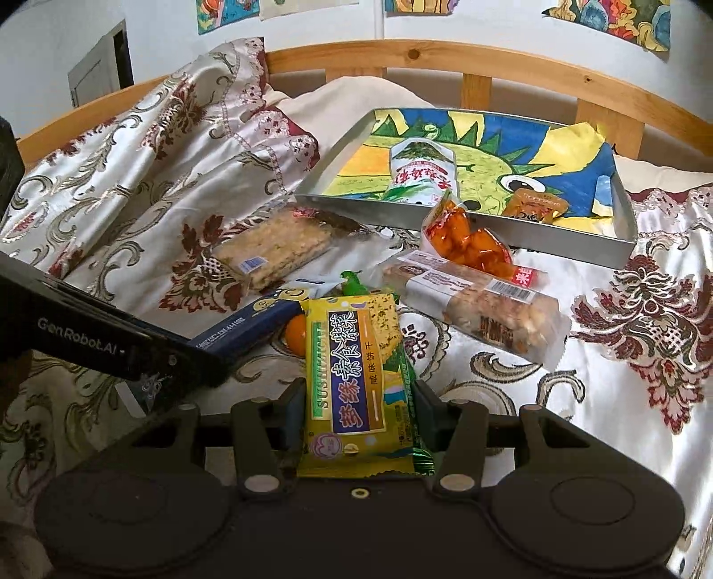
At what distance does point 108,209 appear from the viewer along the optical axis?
28.6 cm

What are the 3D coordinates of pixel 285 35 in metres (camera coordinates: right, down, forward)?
(-0.167, -0.604, 0.544)

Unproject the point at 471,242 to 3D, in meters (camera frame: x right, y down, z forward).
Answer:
(0.089, -0.052, 0.254)

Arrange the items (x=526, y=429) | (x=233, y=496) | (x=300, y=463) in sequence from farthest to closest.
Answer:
(x=300, y=463), (x=526, y=429), (x=233, y=496)

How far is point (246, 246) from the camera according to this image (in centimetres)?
29.0

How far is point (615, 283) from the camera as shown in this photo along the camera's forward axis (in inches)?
9.11

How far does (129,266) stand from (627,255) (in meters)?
0.463

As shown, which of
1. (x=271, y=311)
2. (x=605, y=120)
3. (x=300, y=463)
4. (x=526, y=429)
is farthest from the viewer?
(x=605, y=120)

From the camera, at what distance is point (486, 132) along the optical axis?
1.338 feet

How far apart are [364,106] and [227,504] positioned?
548 millimetres

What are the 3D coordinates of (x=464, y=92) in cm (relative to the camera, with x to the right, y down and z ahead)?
(16.8, -34.6, 43.8)

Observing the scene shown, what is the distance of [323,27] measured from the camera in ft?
1.651

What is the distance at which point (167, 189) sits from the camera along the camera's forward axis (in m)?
0.401

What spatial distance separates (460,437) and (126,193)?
41.3 centimetres

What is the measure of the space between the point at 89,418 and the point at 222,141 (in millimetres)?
406

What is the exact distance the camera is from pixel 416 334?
22.4 centimetres

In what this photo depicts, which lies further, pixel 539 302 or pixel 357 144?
pixel 357 144

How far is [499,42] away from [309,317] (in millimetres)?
575

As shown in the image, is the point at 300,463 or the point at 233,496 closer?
the point at 233,496

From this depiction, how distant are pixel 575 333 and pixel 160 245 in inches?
14.78

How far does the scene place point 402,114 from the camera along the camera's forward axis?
0.453 meters

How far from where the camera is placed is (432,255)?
257mm

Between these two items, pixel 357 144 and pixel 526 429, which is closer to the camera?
pixel 526 429
